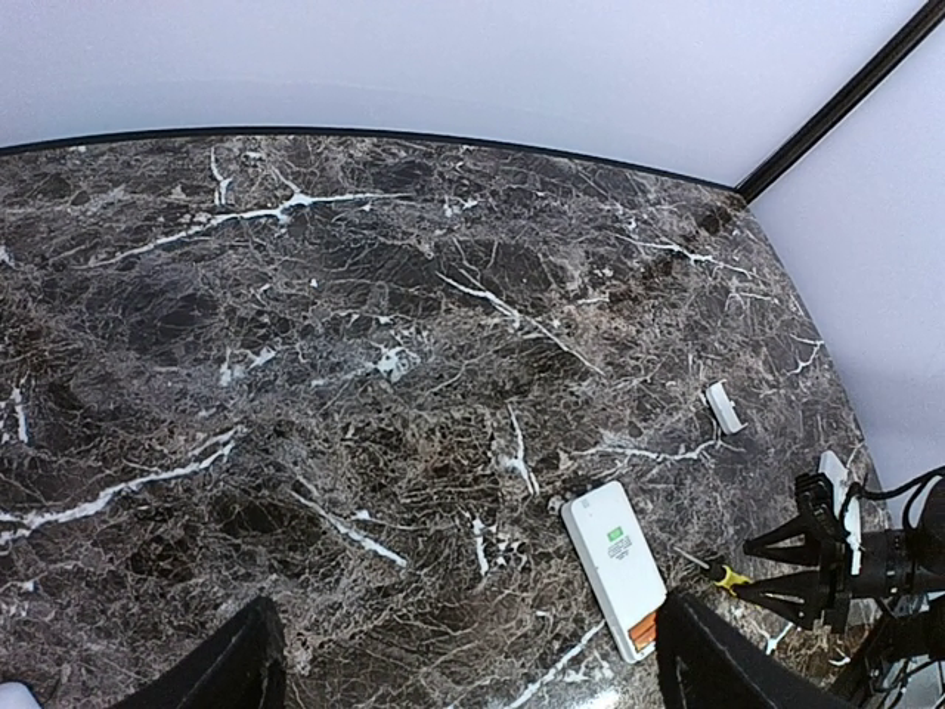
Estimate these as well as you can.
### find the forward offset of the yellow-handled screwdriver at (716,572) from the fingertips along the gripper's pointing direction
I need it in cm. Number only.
20.6

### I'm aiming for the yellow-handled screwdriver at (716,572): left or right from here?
right

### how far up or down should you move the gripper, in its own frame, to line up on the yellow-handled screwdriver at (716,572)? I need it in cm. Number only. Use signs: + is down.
23.7

